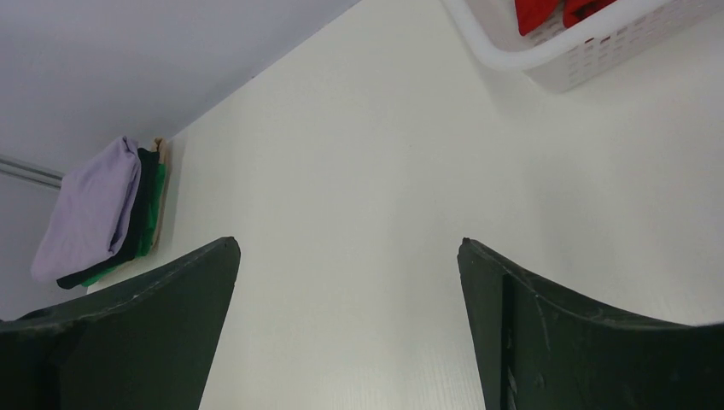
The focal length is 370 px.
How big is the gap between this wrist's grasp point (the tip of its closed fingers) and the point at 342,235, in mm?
260

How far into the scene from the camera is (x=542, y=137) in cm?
31.5

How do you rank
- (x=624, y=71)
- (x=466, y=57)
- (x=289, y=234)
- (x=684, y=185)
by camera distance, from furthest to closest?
(x=289, y=234)
(x=466, y=57)
(x=624, y=71)
(x=684, y=185)

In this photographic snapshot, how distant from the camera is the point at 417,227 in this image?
0.358m

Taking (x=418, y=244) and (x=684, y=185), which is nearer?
(x=684, y=185)

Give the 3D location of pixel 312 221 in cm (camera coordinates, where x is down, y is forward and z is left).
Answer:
(2.2, 44.2, 5.5)

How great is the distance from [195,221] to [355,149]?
1.049ft

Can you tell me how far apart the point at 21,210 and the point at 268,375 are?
766 mm

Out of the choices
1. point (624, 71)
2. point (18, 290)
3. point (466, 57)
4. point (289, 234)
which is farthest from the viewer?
point (18, 290)

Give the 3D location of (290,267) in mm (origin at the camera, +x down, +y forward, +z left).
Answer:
(78, 439, 81)

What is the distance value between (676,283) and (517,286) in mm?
222

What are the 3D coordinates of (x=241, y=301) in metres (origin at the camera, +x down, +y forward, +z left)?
(0.127, 0.472, 0.151)

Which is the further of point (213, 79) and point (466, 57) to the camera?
point (213, 79)

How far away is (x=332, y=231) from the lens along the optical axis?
419 mm

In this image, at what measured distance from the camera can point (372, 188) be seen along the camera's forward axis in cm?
40.6

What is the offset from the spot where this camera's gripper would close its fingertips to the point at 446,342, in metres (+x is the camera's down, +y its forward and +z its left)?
(0.099, 0.157, -0.080)

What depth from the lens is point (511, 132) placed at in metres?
0.332

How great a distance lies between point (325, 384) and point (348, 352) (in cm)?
4.1

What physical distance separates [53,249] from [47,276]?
0.047m

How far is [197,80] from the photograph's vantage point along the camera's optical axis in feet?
2.137

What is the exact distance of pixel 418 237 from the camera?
0.353 m

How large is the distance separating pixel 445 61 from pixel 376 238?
21.0cm

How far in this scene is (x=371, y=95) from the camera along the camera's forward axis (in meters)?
0.453

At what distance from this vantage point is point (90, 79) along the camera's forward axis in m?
0.627

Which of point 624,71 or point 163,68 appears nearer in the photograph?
point 624,71

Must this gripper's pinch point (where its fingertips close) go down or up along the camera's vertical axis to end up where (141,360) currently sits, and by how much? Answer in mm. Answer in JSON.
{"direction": "down", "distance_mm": 19}

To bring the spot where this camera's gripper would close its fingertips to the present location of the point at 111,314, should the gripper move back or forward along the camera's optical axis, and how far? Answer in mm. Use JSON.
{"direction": "back", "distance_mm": 74}
